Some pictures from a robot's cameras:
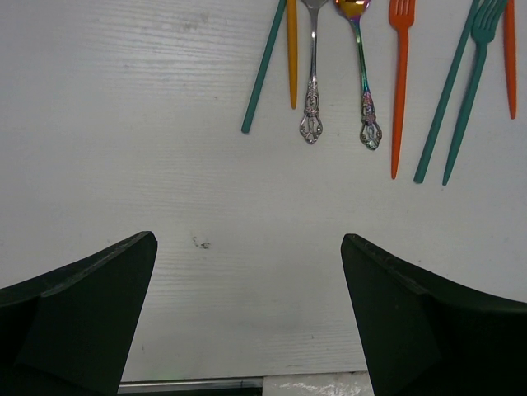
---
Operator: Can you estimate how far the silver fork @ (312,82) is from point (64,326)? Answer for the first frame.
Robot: About 25.5 cm.
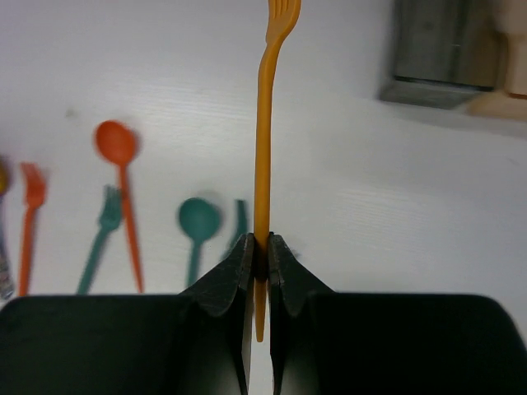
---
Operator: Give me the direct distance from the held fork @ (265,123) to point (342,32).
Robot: About 23.5 cm.
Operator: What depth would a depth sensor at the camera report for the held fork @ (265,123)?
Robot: About 13.0 cm.
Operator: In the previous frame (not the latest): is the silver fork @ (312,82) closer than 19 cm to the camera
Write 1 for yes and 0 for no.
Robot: 0
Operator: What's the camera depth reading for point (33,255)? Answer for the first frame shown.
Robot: About 27.6 cm.
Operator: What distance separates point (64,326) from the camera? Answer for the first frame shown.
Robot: About 8.1 cm.
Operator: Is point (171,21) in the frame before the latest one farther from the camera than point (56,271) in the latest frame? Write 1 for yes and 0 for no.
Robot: 0
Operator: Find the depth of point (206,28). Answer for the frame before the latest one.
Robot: About 26.0 cm.
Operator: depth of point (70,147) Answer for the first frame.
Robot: About 26.4 cm.
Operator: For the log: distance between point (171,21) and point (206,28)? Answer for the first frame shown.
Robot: About 2.8 cm.
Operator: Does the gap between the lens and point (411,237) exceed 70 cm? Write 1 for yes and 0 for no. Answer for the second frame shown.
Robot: 0
